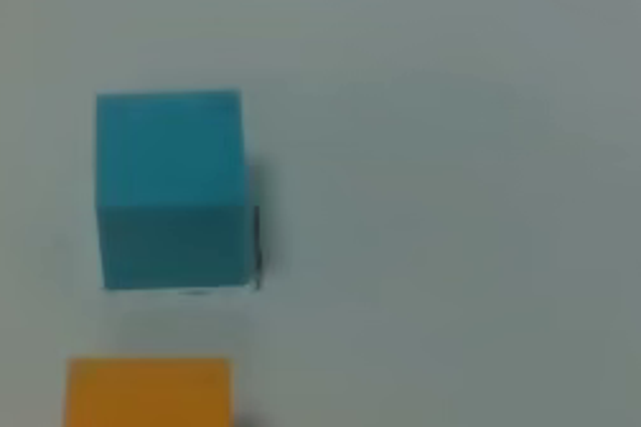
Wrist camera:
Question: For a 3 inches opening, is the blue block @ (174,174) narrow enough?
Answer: yes

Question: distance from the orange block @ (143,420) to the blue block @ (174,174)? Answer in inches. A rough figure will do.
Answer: 3

